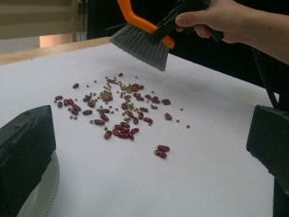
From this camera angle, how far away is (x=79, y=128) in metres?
0.275

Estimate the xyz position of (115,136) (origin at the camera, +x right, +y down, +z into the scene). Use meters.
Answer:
(-0.042, 0.041, 0.278)

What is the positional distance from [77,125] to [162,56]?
25.1cm

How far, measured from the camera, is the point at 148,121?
0.323m

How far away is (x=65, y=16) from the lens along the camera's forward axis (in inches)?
62.96

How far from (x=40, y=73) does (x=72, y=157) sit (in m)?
0.231

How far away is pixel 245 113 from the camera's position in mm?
426

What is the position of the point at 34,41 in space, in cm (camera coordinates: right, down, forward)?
(-88.9, -54.5, 151.8)

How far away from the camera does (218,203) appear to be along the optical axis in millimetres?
225

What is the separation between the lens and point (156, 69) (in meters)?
0.525

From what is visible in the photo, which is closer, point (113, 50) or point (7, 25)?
point (113, 50)

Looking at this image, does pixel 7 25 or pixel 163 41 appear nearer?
pixel 163 41

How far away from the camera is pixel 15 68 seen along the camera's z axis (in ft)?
1.242

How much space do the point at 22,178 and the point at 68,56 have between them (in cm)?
47.0

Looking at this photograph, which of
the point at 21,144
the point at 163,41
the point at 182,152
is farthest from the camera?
the point at 163,41

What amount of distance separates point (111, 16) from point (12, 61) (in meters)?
1.060

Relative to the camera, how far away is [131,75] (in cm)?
46.5
